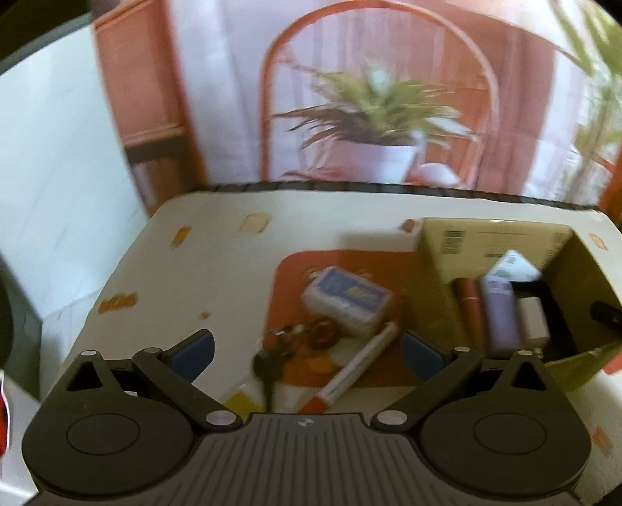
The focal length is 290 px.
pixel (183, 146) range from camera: 50 cm
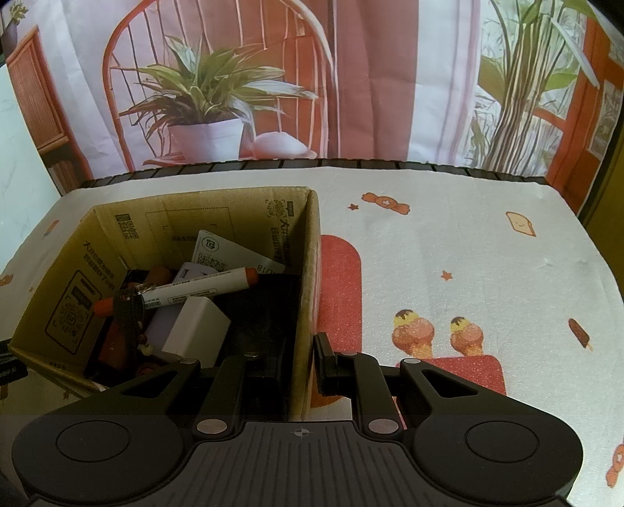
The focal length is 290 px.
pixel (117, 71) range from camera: 30 cm
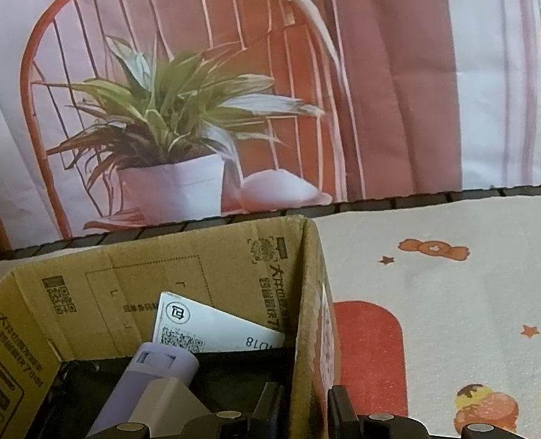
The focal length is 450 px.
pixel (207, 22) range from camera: 45 cm
